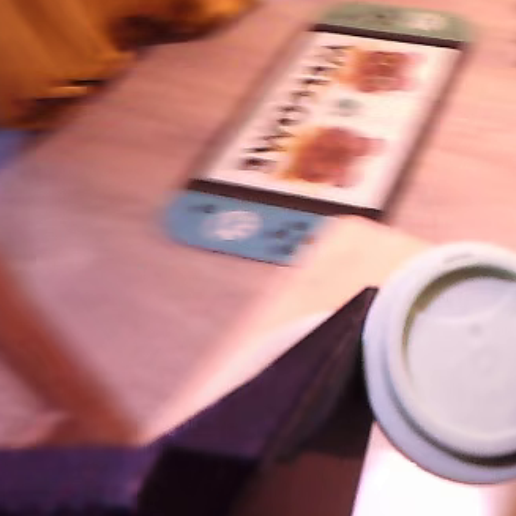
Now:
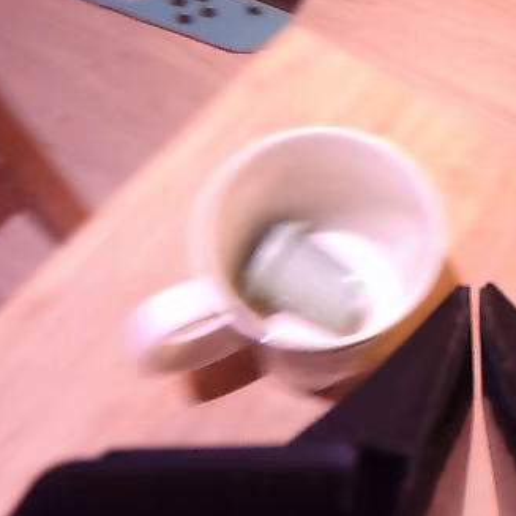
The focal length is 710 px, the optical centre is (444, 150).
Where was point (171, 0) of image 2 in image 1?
[273, 234]
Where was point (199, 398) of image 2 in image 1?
out of view
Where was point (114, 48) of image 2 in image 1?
[220, 289]
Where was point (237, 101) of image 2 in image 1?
[287, 305]
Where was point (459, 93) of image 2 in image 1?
out of view
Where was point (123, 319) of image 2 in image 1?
out of view
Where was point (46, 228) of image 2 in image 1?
hidden
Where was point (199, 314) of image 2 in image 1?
out of view
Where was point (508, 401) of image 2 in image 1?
on the gripper
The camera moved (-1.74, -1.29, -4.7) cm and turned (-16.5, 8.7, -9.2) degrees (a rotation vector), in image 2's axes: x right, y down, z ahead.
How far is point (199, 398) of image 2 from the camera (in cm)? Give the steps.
Match in image 1: out of view, so can't triangulate
Estimated depth ≈ 27.8 cm
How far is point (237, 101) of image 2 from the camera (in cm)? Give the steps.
Match in image 1: (287, 305)
Lens distortion: small
Without the rotation = (287, 305) rotated by (16.5, -8.7, 9.2) degrees = (165, 64)
Parallax in x = 165 - 237 = -72 px
Pixels from centre = 165 - 444 = -279 px
Depth = (focal length · move right - pixels from centre · move ahead) / parallax = (710 · (-1.74) - (-279) · (-4.7)) / (-72) = (-1235.4 - 1311.3) / (-72) = -2546.7 / (-72) = 35.4 cm
